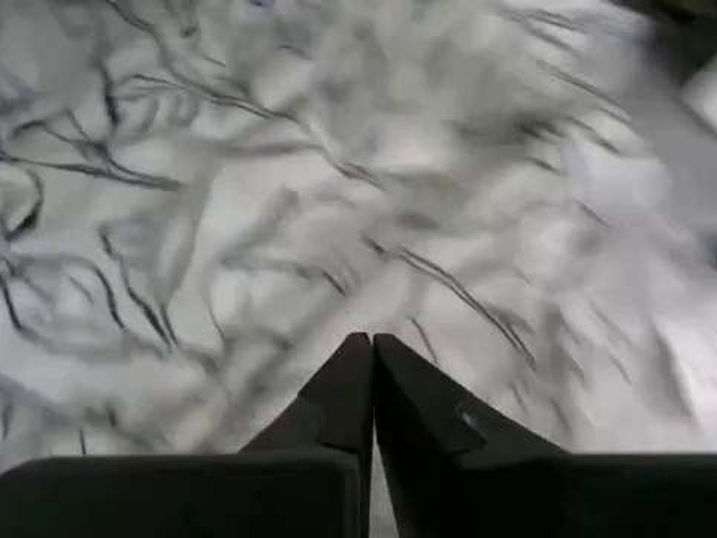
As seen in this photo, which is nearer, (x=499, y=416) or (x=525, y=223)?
(x=499, y=416)

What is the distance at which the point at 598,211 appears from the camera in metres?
0.178

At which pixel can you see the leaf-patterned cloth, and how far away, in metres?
[292, 299], 0.156 metres

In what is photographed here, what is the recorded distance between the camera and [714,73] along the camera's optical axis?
182mm

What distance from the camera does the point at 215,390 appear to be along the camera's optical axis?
0.474 feet

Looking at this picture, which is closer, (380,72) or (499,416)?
(499,416)

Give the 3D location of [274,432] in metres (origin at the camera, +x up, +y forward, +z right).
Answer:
(-0.022, 0.063, -0.011)

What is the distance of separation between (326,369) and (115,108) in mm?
127

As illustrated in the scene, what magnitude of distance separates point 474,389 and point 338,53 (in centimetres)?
12.6

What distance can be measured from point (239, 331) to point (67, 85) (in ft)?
0.331

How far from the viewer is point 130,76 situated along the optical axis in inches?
6.28

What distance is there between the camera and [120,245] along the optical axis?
0.486ft

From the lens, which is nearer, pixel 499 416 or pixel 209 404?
pixel 499 416

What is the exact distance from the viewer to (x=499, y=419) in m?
0.068

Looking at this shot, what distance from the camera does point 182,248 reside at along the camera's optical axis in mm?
152

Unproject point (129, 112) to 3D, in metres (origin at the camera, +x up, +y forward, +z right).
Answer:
(0.052, 0.157, -0.077)

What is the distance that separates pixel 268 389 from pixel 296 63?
11.2cm

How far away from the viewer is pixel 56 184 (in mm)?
148
